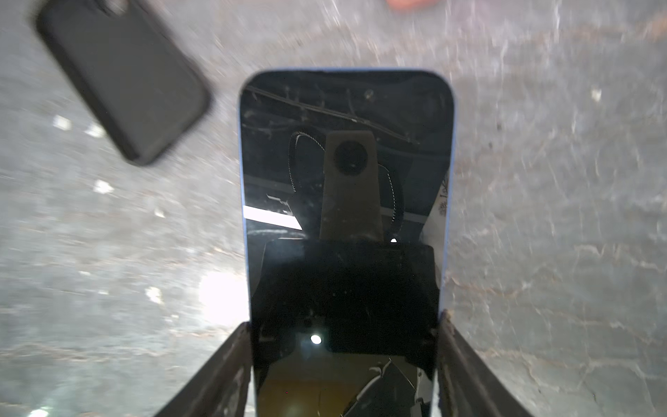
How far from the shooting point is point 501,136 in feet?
0.486

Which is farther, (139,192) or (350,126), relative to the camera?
(139,192)

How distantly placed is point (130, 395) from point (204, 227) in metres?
0.119

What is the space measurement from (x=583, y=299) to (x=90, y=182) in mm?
342

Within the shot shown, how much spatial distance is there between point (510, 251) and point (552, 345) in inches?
2.22

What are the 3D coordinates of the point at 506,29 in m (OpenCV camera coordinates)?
(0.115, -0.112, 0.150)

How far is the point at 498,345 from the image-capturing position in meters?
0.145

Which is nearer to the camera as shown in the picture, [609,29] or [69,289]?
[609,29]

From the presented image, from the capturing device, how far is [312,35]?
166 millimetres

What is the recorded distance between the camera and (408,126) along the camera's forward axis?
0.078 meters

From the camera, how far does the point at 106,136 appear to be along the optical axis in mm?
183

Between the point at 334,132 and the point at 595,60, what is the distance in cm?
19.0

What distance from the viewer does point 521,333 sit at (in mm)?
143

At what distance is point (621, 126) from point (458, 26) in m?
0.117

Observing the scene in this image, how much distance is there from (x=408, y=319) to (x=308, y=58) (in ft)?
0.541

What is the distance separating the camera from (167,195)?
175mm

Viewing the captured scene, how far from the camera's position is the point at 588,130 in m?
0.142

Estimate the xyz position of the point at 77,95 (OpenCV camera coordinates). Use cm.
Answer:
(-19.8, -8.2, 18.8)

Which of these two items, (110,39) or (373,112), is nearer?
(373,112)

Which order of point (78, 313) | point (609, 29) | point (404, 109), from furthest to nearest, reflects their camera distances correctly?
point (78, 313), point (609, 29), point (404, 109)

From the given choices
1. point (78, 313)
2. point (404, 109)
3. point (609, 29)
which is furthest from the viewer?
point (78, 313)

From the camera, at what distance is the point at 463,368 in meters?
0.069

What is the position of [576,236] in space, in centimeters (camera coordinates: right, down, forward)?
(14.9, 1.6, 14.1)
